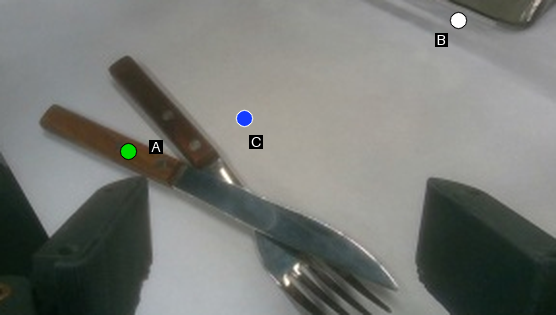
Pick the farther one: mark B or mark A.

Mark B.

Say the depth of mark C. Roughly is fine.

22 centimeters.

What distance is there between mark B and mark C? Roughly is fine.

13 centimeters.

